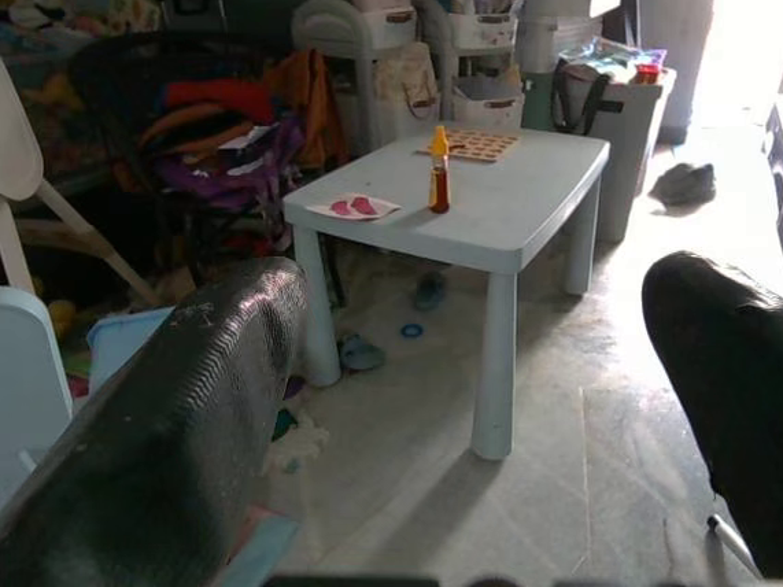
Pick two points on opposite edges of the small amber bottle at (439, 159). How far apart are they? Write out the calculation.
Actual span ~ 15.5 cm
Edge pixels: (439, 126), (439, 213)
Apparent span = 213 - 126 = 87 px
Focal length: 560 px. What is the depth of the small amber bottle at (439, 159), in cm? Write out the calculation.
Distance = focal length * actual span / apparent span = 560 * 15.5 / 87 = 99.8 cm
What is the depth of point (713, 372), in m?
0.08
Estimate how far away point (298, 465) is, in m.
1.07
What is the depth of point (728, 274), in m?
0.09
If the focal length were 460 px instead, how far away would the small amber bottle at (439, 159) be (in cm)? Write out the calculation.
Distance = focal length * actual span / apparent span = 460 * 15.5 / 87 = 82.0 cm
